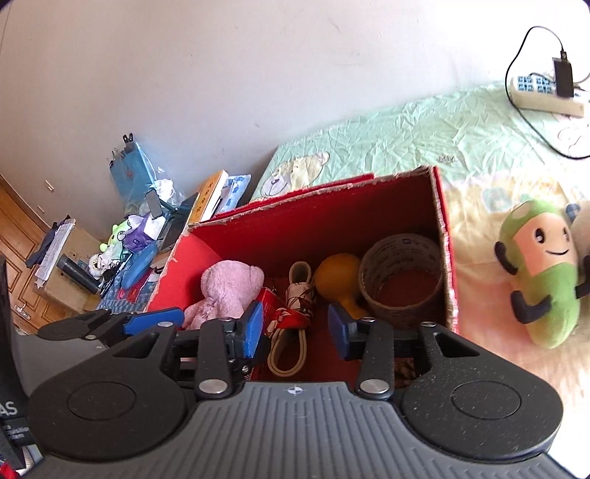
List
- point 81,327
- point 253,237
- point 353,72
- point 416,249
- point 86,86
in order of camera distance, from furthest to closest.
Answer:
point 86,86 > point 353,72 > point 253,237 > point 416,249 > point 81,327

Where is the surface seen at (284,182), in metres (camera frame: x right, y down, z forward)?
(-0.024, -0.113, 0.548)

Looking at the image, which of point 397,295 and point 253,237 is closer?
point 397,295

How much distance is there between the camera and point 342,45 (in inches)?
18.06

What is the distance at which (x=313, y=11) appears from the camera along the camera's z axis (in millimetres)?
410

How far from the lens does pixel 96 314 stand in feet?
0.55

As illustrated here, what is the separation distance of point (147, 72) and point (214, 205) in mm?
438

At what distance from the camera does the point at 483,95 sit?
40.4cm

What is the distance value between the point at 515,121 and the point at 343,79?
36.6 centimetres

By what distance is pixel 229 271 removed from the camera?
0.934 ft

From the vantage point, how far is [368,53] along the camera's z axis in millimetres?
459

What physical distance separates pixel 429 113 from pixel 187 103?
0.60 metres

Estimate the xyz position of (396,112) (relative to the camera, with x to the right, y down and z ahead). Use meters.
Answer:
(0.215, -0.272, 0.517)

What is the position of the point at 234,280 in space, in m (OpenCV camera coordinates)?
(-0.065, 0.044, 0.281)

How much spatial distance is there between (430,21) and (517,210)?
439 millimetres

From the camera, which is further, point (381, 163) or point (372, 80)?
point (372, 80)

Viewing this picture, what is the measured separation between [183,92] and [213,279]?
1.931ft

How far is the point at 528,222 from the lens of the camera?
0.562 ft

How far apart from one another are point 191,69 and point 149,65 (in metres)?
0.14

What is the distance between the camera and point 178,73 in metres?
0.57

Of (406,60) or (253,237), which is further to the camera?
(406,60)

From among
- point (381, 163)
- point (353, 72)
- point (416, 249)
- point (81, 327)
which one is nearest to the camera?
point (81, 327)

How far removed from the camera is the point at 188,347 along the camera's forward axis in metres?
0.08
